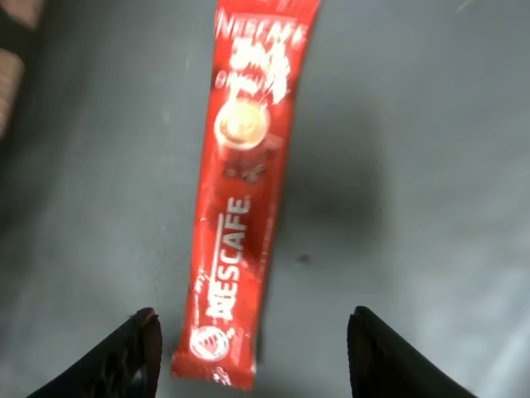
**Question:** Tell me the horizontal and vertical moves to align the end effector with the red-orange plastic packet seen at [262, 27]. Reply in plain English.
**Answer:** Needs 0.3 cm to the right and 7.1 cm up to point at the red-orange plastic packet seen at [262, 27].

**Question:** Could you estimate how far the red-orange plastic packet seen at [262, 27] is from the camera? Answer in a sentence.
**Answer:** The red-orange plastic packet seen at [262, 27] sits about 12.8 cm away.

